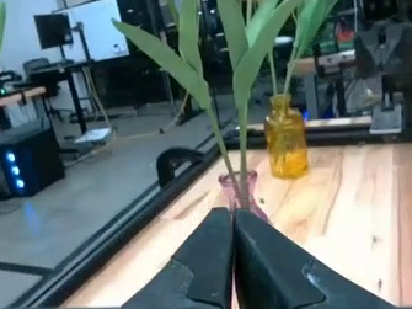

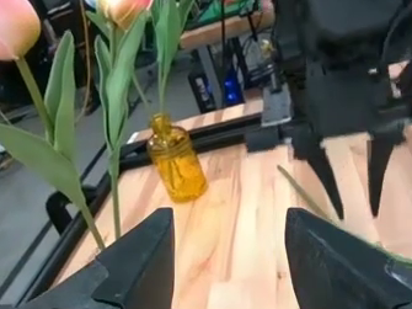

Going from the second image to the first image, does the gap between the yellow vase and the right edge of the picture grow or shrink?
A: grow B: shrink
B: shrink
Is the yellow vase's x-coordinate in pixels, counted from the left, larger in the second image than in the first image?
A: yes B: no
B: no
